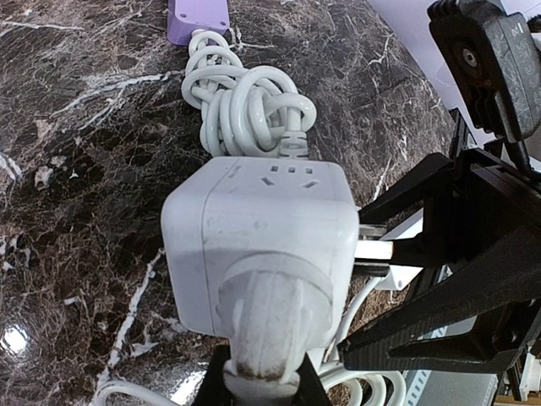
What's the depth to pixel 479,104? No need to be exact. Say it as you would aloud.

Eighty-four millimetres

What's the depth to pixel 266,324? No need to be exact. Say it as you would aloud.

Sixty-two millimetres

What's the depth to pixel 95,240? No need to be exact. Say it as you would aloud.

One hundred sixty-four millimetres

